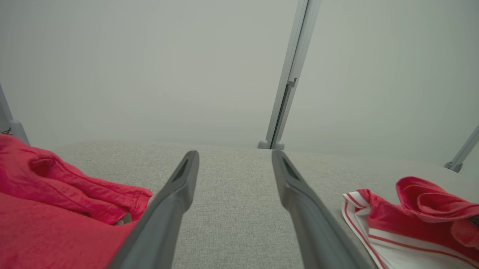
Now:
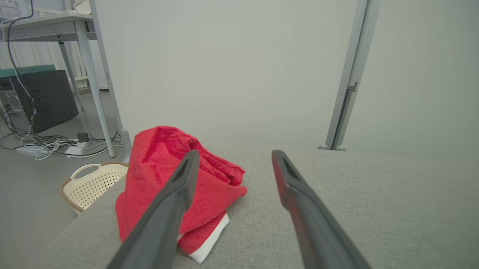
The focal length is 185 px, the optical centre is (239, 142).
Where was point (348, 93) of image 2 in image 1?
[287, 88]
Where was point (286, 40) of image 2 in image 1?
[225, 23]
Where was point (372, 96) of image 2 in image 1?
[310, 93]
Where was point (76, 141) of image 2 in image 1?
out of view
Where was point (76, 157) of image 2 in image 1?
out of view
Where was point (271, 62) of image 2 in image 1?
[208, 47]
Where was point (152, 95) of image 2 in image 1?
[51, 76]
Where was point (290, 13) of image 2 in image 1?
out of view
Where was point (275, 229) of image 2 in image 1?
out of view
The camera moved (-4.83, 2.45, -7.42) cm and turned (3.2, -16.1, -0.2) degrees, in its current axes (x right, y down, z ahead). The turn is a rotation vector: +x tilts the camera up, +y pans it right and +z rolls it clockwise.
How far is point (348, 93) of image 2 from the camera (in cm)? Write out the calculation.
Match in image 1: (287, 88)
Lens distortion: small
Without the rotation = (287, 88) rotated by (-3.2, 16.1, 0.2) degrees = (347, 93)
Parallax in x = 347 - 348 = -1 px, too small to triangulate
Depth ≈ 71.0 cm
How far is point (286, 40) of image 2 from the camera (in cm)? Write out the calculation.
Match in image 1: (225, 23)
Lens distortion: small
Without the rotation = (225, 23) rotated by (-3.2, 16.1, 0.2) degrees = (278, 35)
Parallax in x = 278 - 286 = -8 px, too small to triangulate
Depth ≈ 65.7 cm
